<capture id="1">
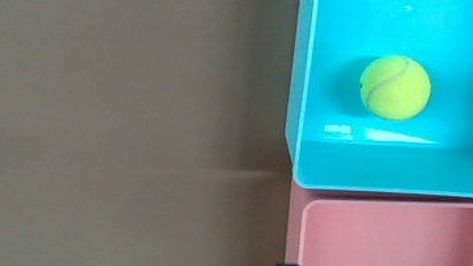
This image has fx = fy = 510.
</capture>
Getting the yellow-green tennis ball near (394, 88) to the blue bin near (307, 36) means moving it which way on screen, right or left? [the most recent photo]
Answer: Left
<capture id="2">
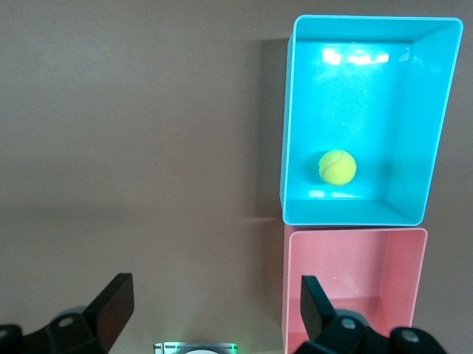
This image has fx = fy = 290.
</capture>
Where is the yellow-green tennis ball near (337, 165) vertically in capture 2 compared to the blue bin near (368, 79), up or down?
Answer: Down
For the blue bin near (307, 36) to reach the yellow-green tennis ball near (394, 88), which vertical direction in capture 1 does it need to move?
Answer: Down
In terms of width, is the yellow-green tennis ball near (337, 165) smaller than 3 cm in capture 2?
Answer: No
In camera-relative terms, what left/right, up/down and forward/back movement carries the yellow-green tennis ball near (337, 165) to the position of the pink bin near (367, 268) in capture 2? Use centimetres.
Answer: Right: 10.3 cm, down: 21.7 cm and forward: 11.0 cm
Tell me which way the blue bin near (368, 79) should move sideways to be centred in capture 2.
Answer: Left
